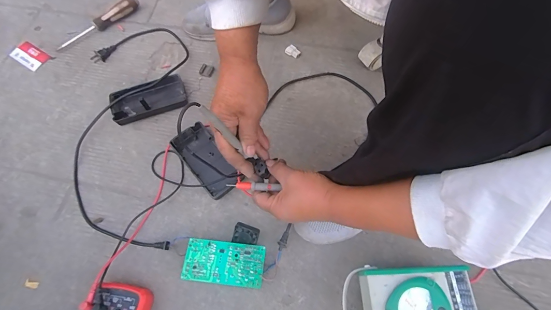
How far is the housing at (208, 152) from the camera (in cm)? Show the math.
Opposite edges: (185, 129), (230, 190)
True size ≈ 14.0 cm
Apparent size = √((230 − 185)² + (190 − 129)²) = 76 px
Focal length ≈ 290 px
Distance from the camera = focal length × true size ÷ apparent size = 290 × 14.0 ÷ 76 = 53.4 cm
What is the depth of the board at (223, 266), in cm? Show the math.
Opposite edges: (184, 257), (264, 266)
True size ≈ 12.5 cm
Apparent size = √((264 − 184)² + (266 − 257)²) = 81 px
Distance from the camera = focal length × true size ÷ apparent size = 290 × 12.5 ÷ 81 = 44.8 cm
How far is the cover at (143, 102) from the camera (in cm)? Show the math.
Opposite edges: (110, 111), (185, 88)
True size ≈ 15.8 cm
Apparent size = √((185 − 110)² + (111 − 88)²) = 78 px
Distance from the camera = focal length × true size ÷ apparent size = 290 × 15.8 ÷ 78 = 58.7 cm
